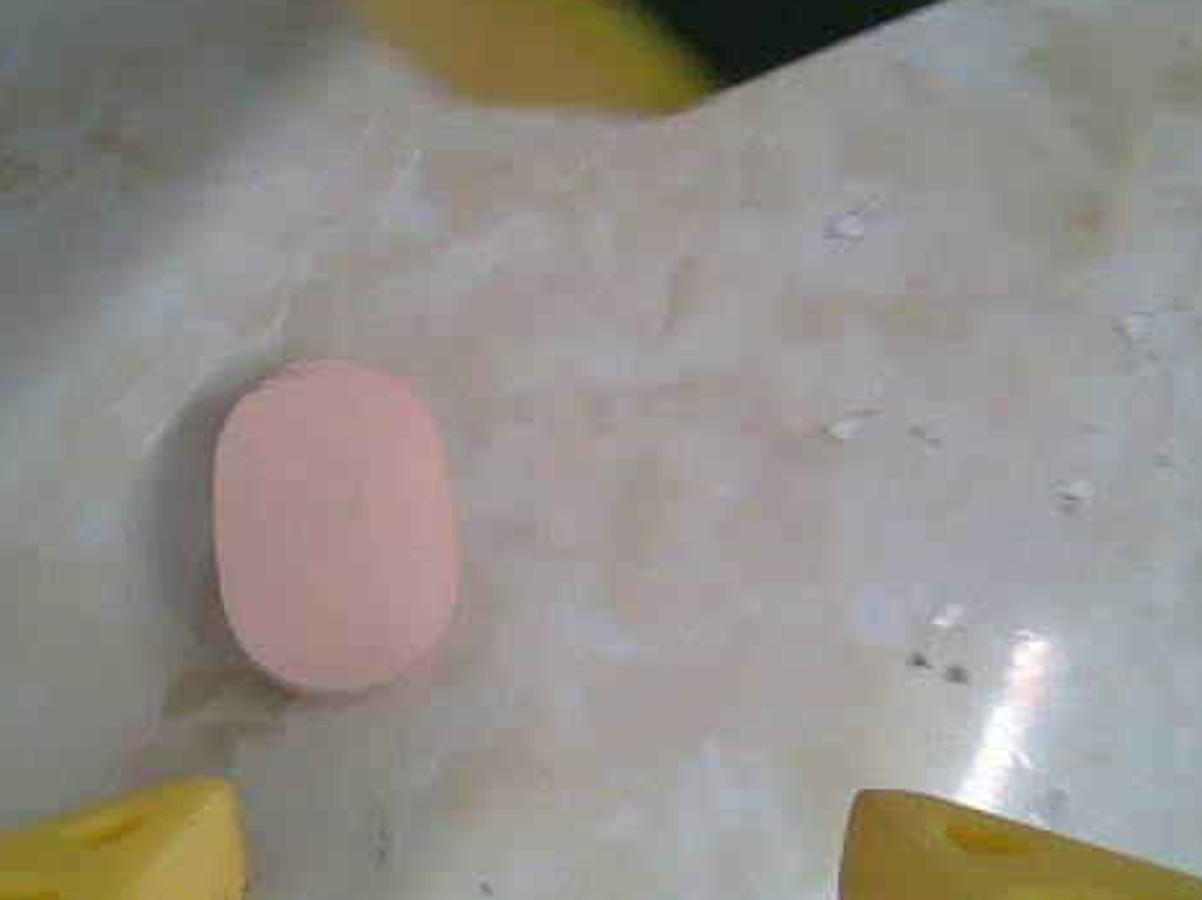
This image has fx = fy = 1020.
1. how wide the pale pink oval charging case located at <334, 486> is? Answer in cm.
~4.5 centimeters.
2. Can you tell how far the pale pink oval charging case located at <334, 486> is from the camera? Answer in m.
~0.198 meters.
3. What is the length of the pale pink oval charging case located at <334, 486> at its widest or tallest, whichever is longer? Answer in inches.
~2.5 inches.
